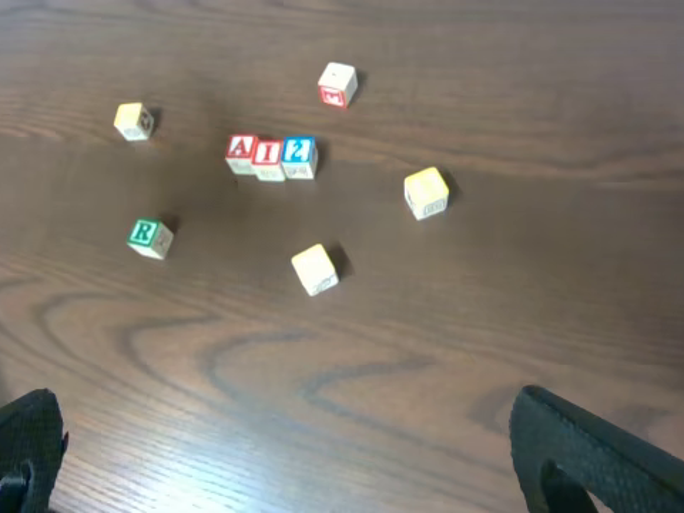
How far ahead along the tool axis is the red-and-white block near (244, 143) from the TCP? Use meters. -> 0.408 meters
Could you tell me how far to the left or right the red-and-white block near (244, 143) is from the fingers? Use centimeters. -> 3.9 centimeters left
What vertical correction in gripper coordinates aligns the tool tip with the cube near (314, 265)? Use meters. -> 0.106 meters down
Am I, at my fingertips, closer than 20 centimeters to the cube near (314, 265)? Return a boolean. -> False
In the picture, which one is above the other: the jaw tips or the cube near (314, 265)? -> The cube near (314, 265)
